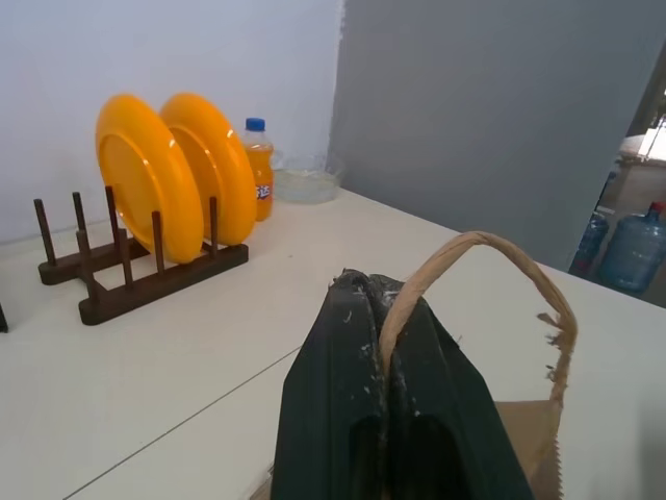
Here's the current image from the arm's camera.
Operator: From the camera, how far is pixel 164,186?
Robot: 38.3cm.
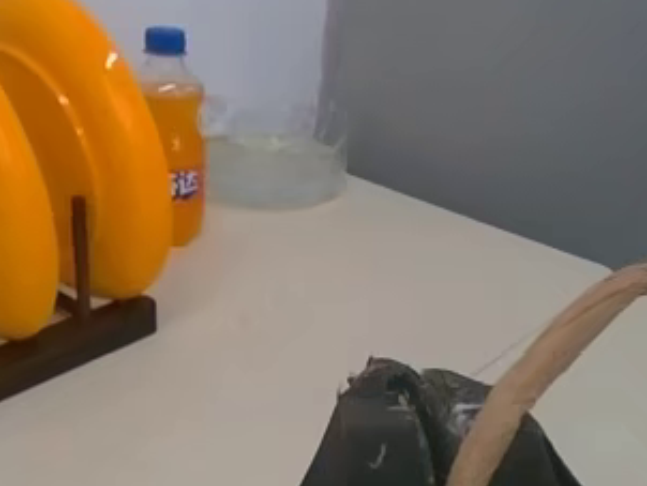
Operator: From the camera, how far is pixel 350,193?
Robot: 80.8cm.
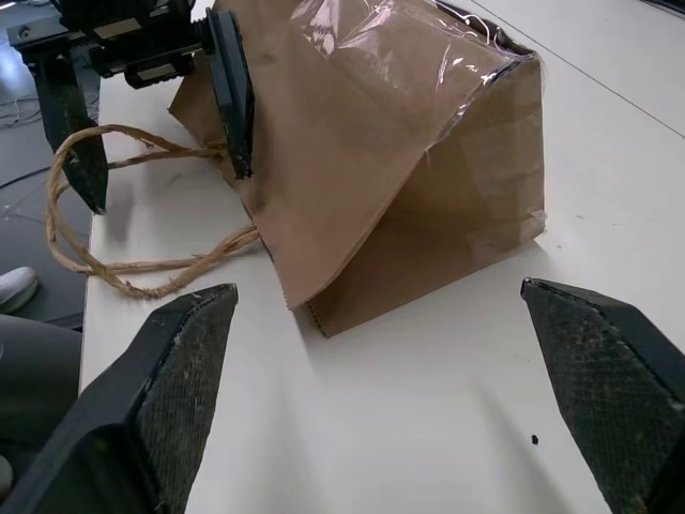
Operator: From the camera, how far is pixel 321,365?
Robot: 16.6cm.
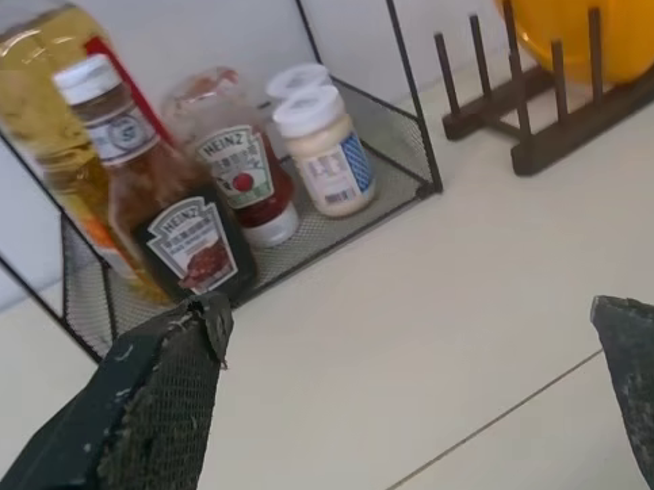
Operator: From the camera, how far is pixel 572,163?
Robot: 41.0cm.
